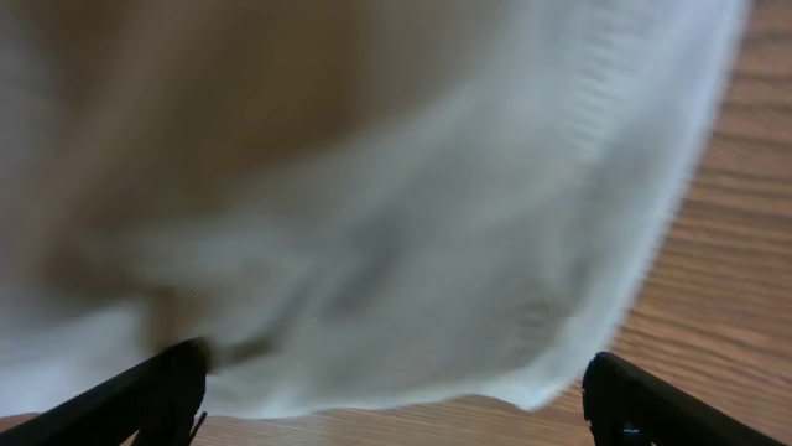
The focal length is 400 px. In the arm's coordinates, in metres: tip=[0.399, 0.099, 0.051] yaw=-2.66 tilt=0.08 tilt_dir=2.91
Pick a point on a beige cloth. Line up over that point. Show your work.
Beige cloth: at (353, 186)
Going straight down, the gripper lands at: (386, 241)
Gap right in the image ≈ -0.011 m
Gap up in the image ≈ 0.022 m
Image right, in the arm's axes = (cos(yaw), sin(yaw)) = (cos(-2.66), sin(-2.66)) = (-0.886, -0.463)
Image up, in the arm's axes = (-sin(yaw), cos(yaw)) = (0.463, -0.886)
Move = gap right × image right + gap up × image up = -0.011 × (-0.886, -0.463) + 0.022 × (0.463, -0.886) = (0.020, -0.014) m
Target = tip + move = (0.399, 0.099) + (0.020, -0.014) = (0.419, 0.085) m
Length of the move = √(0.020² + (-0.014)²) = 0.024 m
Lined up already (within 0.02 m)? 0.024 ≥ 0.02, so no
